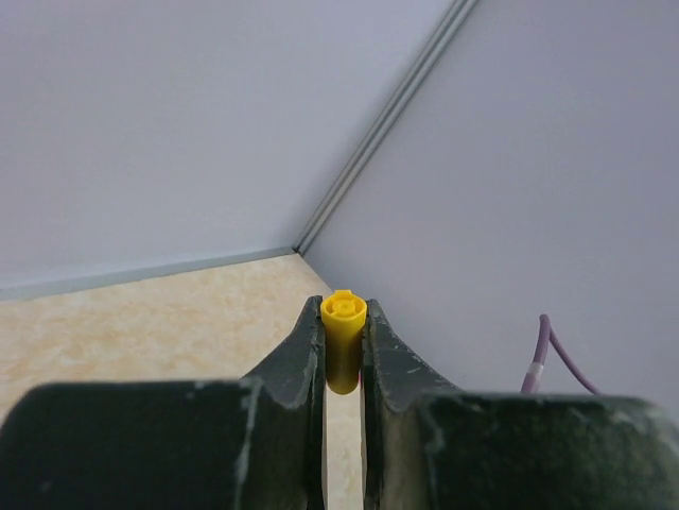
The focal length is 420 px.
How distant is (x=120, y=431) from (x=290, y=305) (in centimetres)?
80.0

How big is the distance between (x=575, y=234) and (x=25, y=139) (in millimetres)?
806

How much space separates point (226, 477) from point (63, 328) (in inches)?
23.52

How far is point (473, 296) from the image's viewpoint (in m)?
0.842

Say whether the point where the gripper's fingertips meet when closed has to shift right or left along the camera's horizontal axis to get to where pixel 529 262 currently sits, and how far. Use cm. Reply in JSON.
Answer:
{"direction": "right", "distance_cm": 34.8}

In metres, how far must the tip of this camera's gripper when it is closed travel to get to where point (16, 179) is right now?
0.466

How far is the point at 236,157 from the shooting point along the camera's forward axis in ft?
2.173

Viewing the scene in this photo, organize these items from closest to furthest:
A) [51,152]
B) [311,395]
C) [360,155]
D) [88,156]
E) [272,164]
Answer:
[311,395], [51,152], [88,156], [272,164], [360,155]

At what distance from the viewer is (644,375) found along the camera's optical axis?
0.706m

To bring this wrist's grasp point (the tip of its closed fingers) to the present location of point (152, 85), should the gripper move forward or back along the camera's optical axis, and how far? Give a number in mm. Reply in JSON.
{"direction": "forward", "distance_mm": 323}

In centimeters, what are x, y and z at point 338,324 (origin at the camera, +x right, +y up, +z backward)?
(-0.2, -1.9, -11.6)

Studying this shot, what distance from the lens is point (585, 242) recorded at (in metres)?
0.728

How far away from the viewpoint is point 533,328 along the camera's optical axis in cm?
79.1

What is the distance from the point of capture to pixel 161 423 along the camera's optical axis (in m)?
0.033

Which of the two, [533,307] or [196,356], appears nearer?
[196,356]

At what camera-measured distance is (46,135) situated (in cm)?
42.9

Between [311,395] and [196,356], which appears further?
[196,356]

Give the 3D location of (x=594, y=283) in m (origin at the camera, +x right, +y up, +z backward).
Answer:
(0.442, -0.049, -0.727)

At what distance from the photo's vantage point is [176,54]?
46.7 centimetres

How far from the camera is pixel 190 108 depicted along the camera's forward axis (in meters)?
0.533

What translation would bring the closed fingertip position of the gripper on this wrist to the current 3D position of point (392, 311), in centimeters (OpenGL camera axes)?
(10.5, -10.8, -79.0)

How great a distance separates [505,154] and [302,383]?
0.798m

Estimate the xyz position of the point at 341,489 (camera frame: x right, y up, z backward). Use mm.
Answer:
(-5, -322, -568)

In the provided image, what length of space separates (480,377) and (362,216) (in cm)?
42.9

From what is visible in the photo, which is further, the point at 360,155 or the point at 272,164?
the point at 360,155

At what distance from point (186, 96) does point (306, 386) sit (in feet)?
1.735

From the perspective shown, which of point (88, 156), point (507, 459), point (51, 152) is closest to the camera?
point (507, 459)
